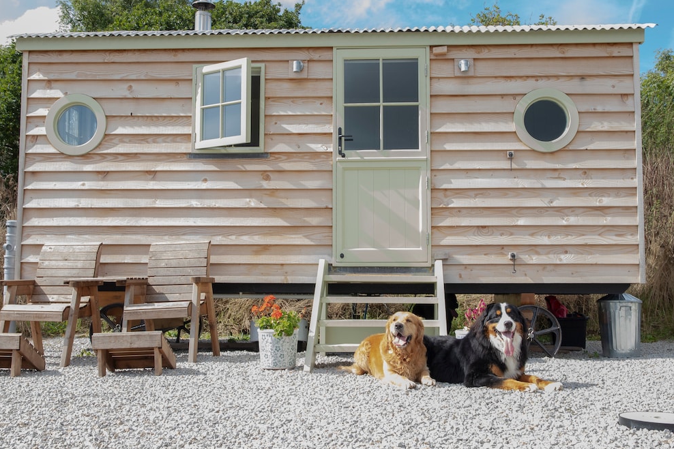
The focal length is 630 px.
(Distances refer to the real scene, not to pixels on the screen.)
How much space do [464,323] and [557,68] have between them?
2991 mm

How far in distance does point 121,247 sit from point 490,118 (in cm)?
380

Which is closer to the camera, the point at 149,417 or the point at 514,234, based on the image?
the point at 149,417

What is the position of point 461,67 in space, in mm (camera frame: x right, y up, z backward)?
(1188, 1498, -5983)

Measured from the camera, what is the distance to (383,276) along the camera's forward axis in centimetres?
578

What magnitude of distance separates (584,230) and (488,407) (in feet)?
9.70

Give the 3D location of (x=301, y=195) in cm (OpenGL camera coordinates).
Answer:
(-35, 28, -606)

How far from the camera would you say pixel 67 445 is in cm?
280

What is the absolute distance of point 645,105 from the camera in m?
12.3

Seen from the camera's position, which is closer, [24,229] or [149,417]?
[149,417]

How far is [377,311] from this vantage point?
27.4 feet

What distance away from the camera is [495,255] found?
5.94 m

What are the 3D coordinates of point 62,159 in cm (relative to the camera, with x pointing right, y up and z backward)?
(-275, 65, -624)

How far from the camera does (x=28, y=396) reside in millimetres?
3879

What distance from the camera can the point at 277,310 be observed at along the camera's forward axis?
17.1 ft

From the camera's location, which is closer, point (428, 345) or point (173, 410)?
point (173, 410)

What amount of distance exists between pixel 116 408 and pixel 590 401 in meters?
2.74

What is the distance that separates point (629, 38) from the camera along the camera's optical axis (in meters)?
5.93

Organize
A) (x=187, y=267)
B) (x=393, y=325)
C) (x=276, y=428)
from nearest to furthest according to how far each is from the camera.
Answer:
(x=276, y=428)
(x=393, y=325)
(x=187, y=267)

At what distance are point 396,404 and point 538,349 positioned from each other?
3.01 metres

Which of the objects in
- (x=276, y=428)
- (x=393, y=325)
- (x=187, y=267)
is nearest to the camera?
(x=276, y=428)

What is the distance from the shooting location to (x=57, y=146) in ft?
20.4

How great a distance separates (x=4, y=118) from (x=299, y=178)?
38.9 feet
